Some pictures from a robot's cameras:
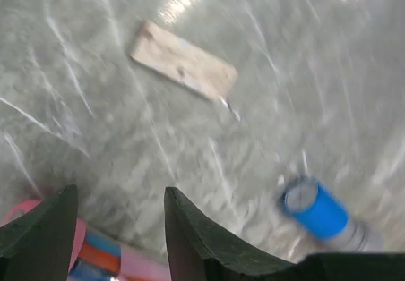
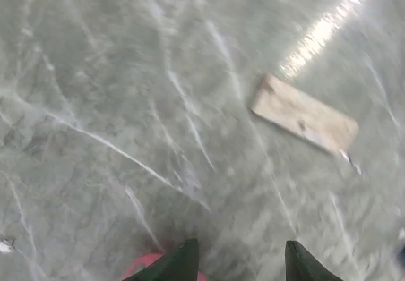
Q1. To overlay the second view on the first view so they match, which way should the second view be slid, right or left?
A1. left

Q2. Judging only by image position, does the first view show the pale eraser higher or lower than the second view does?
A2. higher

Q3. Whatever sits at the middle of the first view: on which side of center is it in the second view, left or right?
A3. right

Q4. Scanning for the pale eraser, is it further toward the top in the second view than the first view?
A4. no

